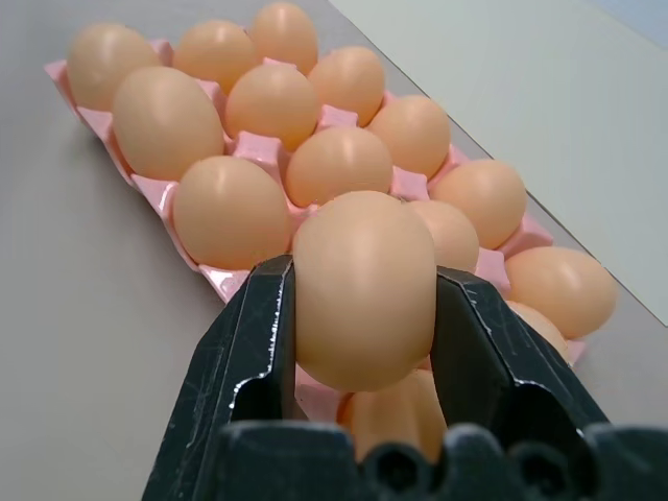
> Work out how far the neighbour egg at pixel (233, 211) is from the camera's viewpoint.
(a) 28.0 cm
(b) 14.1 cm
b
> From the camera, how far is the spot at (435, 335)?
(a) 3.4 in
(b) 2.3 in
a
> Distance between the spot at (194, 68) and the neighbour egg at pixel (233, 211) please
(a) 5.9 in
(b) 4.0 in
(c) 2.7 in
b
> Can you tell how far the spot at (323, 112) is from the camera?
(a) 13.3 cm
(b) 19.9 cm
b
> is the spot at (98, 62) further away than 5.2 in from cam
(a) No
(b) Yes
b
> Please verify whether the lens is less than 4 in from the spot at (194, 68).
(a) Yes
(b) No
b
